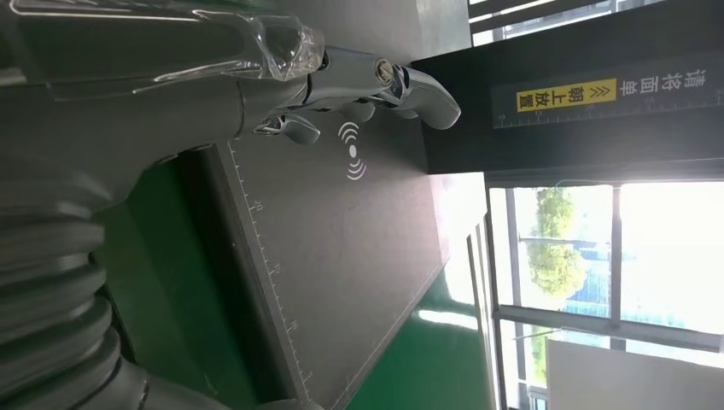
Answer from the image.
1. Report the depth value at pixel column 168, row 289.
Close to 0.240 meters.
